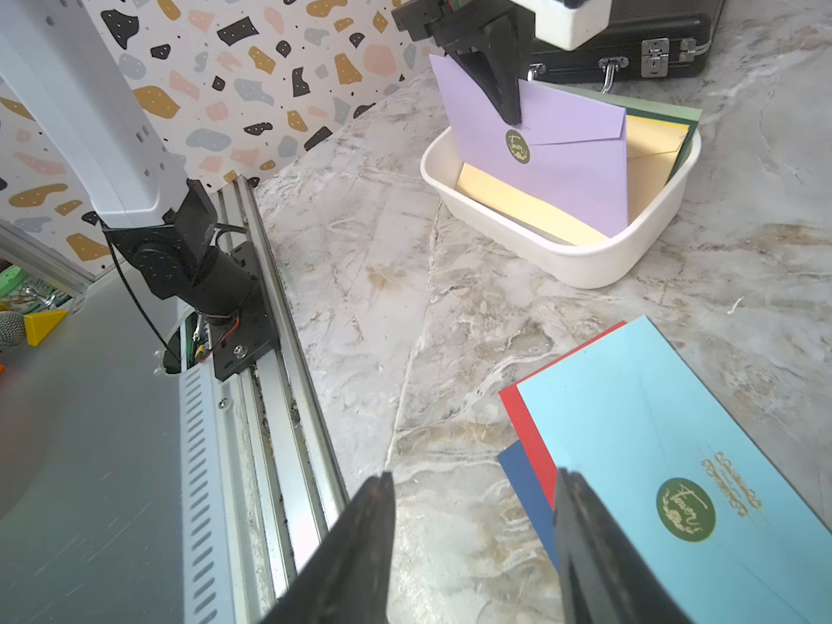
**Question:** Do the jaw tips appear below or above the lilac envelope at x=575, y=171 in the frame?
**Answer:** Below

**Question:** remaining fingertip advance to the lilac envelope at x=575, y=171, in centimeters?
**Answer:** 24.7 centimeters

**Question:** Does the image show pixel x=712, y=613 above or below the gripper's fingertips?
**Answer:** Below

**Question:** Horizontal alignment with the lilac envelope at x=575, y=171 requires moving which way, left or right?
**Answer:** Right

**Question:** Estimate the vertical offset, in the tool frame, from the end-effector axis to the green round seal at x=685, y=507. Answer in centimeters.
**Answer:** Down 13.0 centimeters

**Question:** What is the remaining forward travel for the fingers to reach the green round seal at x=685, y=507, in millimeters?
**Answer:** 85 millimeters

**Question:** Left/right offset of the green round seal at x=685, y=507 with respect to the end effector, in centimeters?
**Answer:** Right 12.0 centimeters

